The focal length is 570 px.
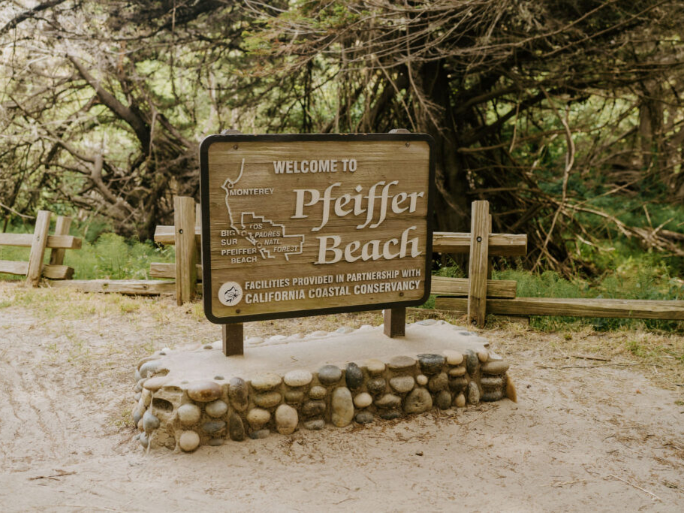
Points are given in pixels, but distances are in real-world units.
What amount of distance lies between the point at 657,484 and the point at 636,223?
35.8ft

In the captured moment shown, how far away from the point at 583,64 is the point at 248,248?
7.11 meters

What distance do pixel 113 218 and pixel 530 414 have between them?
10403mm

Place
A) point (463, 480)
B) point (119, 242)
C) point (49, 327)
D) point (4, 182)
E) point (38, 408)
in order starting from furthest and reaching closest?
point (4, 182), point (119, 242), point (49, 327), point (38, 408), point (463, 480)

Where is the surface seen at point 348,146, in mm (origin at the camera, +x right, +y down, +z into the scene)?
(47, -761, 3946)

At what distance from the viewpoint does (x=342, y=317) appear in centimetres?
639

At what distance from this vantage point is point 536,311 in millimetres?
5946

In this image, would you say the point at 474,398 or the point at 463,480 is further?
the point at 474,398

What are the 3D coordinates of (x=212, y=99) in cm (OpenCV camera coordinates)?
(-259, -315, 1141)

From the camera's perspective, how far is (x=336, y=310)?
4043mm

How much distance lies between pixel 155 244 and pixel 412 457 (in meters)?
9.27

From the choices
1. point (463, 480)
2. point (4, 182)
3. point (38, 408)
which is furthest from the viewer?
point (4, 182)

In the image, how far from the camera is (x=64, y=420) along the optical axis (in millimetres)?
3827

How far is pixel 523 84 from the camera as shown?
28.1 feet

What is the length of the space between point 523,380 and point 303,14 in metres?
4.38

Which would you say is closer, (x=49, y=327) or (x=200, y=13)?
(x=49, y=327)

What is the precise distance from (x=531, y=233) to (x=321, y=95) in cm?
437

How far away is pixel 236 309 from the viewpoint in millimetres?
3758

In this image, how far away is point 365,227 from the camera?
160 inches

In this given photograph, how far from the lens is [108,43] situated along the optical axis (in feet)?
36.4

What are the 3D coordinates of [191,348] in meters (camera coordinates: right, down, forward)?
(-1.11, 0.68, 4.18)

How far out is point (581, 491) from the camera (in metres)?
3.05

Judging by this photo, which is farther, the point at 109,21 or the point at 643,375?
the point at 109,21
